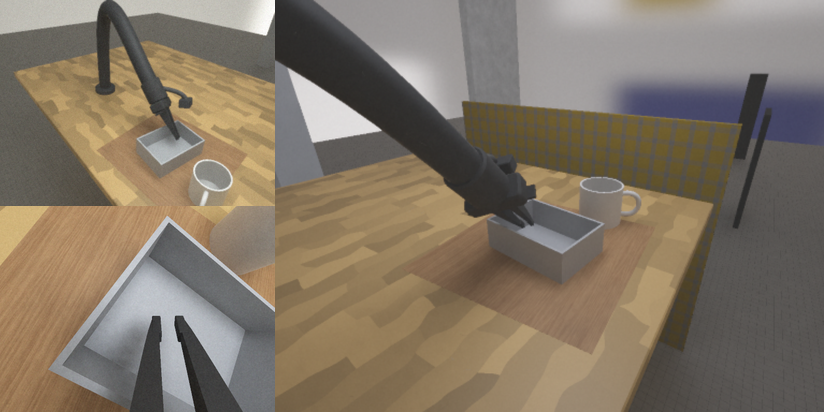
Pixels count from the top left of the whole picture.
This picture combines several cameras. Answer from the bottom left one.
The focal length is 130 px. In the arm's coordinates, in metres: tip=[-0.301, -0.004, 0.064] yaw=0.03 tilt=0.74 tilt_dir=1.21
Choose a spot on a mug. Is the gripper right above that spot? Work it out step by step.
Mug: pixel (264, 224)
Going straight down, the gripper lands at: (153, 320)
Offset right in the picture ≈ 0.090 m
Offset up in the picture ≈ 0.086 m
Picture right, in the arm's axes = (cos(yaw), sin(yaw)) = (cos(0.03), sin(0.03)) = (1.000, 0.030)
Picture up, in the arm's axes = (-sin(yaw), cos(yaw)) = (-0.030, 1.000)
Move = offset right × picture right + offset up × picture up = 0.090 × (1.000, 0.030) + 0.086 × (-0.030, 1.000) = (0.087, 0.089) m
Target = tip + move = (-0.301, -0.004) + (0.087, 0.089) = (-0.214, 0.085) m
Distance to move = √(0.087² + 0.089²) = 0.124 m
Lined up (within 0.02 m)? 0.124 ≥ 0.02, so no
